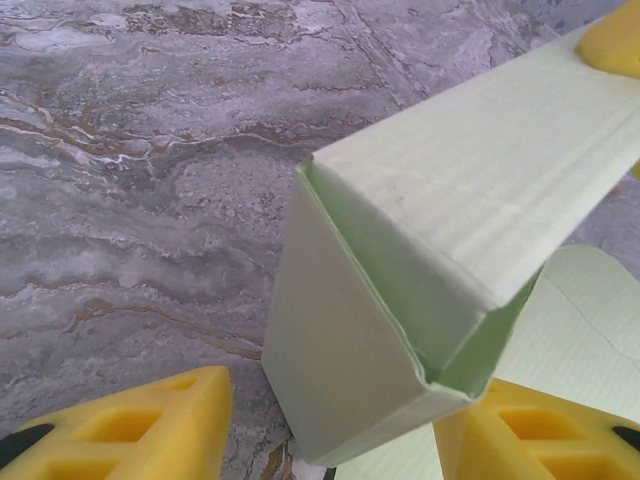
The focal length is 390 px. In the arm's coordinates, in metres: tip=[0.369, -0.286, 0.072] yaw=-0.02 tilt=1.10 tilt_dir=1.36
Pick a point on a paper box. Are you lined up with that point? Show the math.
Paper box: pixel (430, 217)
Spot straight below the gripper: (330, 388)
Gap right in the image ≈ -0.004 m
Gap up in the image ≈ 0.011 m
Image right, in the arm's axes = (cos(yaw), sin(yaw)) = (cos(-0.02), sin(-0.02)) = (1.000, -0.020)
Image up, in the arm's axes = (-sin(yaw), cos(yaw)) = (0.020, 1.000)
Move = gap right · image right + gap up · image up = -0.004 · (1.000, -0.020) + 0.011 · (0.020, 1.000) = (-0.004, 0.011) m
Target = tip + move = (0.369, -0.286) + (-0.004, 0.011) = (0.365, -0.275) m
Length of the move = √((-0.004)² + 0.011²) = 0.012 m
Lined up (within 0.02 m)? 0.012 < 0.02, so yes
